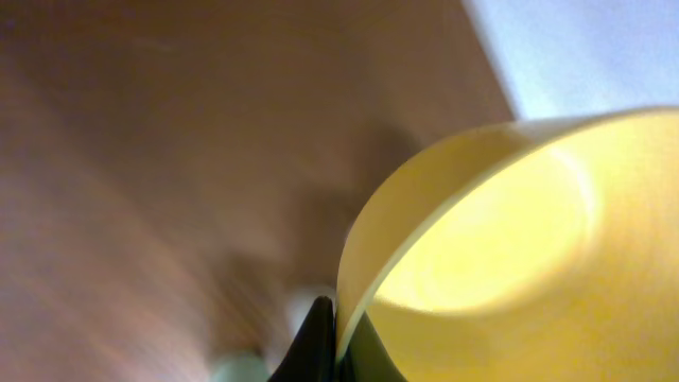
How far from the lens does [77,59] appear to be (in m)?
0.274

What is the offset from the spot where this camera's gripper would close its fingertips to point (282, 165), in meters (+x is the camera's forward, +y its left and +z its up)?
(0.249, 0.057, 0.061)

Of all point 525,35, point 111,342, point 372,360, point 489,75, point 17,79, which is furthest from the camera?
point 489,75

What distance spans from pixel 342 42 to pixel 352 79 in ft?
0.121

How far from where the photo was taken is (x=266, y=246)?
0.349 m

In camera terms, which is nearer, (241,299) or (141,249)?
(141,249)

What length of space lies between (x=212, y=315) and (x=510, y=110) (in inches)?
16.80

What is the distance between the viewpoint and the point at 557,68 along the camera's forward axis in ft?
1.204

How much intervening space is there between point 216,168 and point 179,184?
1.40 inches

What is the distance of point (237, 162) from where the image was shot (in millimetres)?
329

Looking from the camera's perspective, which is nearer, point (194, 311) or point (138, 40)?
point (138, 40)

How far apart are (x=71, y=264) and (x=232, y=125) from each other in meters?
0.181

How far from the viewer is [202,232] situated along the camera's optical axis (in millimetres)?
325

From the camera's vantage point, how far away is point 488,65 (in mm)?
420

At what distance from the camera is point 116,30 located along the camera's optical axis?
0.281 m

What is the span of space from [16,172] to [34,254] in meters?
0.068

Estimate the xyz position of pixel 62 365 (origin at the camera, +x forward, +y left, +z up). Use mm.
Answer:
(297, 243, -151)

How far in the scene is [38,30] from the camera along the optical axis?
26.4 cm

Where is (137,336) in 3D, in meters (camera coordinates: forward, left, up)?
(0.316, 0.188, -0.134)

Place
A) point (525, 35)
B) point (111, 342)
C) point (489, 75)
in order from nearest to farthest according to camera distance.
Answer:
point (111, 342)
point (525, 35)
point (489, 75)

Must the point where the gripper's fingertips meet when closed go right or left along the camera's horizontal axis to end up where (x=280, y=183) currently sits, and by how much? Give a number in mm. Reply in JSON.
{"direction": "left", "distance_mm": 59}

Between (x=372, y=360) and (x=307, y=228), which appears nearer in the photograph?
(x=372, y=360)

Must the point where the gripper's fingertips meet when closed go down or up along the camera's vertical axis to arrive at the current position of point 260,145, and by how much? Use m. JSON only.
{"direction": "up", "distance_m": 0.078}

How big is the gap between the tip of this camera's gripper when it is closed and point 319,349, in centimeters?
3.1

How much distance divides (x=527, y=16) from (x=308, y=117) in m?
0.255

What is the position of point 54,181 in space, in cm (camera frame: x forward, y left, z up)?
(27.9, 23.4, 0.8)

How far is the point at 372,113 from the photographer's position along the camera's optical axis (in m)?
0.373
